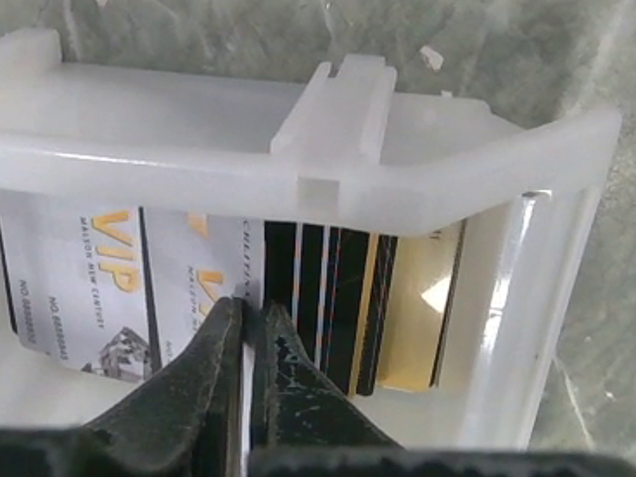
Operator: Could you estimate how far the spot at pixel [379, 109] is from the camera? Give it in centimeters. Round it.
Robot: 14 centimeters
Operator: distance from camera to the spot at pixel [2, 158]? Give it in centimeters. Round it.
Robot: 12 centimeters
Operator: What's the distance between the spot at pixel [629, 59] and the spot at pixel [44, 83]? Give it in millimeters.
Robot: 147 millimeters
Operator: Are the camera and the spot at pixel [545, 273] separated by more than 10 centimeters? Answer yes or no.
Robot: yes
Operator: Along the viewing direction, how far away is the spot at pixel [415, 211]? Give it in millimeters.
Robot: 107 millimeters
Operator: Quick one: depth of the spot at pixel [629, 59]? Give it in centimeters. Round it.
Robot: 17 centimeters
